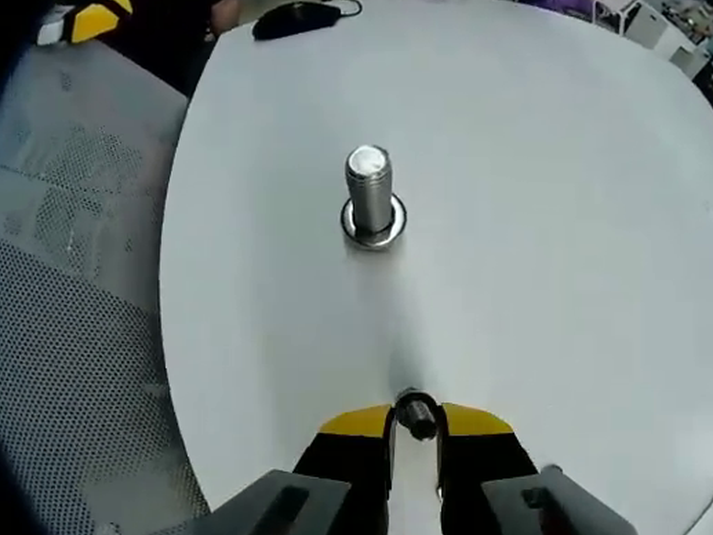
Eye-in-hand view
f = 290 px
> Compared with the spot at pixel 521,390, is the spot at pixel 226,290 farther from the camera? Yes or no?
Yes.
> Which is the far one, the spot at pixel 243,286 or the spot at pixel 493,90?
The spot at pixel 493,90.
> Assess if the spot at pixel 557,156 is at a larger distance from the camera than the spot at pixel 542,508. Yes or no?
Yes.
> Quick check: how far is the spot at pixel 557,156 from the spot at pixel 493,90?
Approximately 8.9 centimeters.
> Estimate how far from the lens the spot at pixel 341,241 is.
Approximately 17.6 centimeters.
